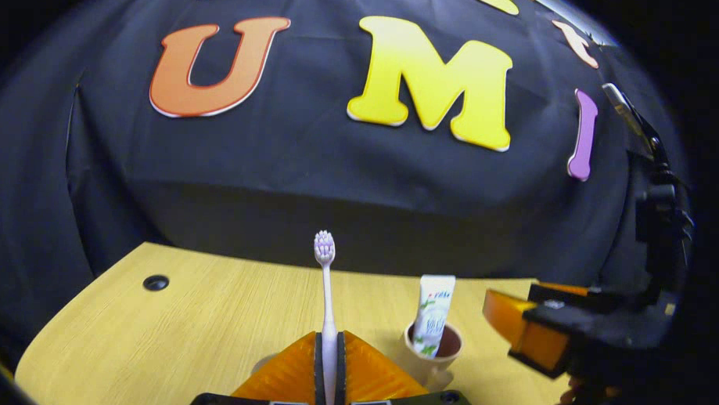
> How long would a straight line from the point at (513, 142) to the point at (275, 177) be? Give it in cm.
54.6 centimeters.
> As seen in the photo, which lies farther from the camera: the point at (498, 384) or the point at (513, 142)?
The point at (513, 142).
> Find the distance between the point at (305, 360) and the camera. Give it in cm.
9.4 centimeters.
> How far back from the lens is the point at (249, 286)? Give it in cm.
37.7 centimeters.
